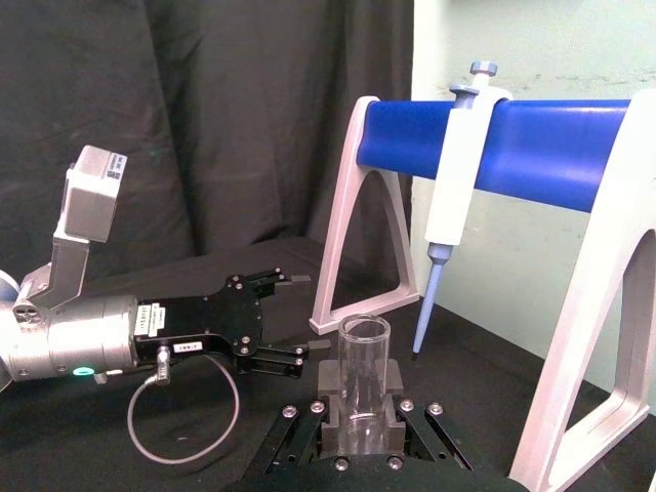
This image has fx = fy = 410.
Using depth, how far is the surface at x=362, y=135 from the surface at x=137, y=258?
47.0 cm
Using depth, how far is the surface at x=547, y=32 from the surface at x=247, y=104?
50.0 cm
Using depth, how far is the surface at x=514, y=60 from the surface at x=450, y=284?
47.1 cm
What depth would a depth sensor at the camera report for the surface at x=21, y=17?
51.7 cm
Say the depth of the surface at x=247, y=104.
71.3 cm
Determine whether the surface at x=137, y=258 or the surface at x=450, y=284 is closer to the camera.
the surface at x=137, y=258
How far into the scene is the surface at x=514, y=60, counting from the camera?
67.8 cm
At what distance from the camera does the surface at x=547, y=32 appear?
62.4 cm
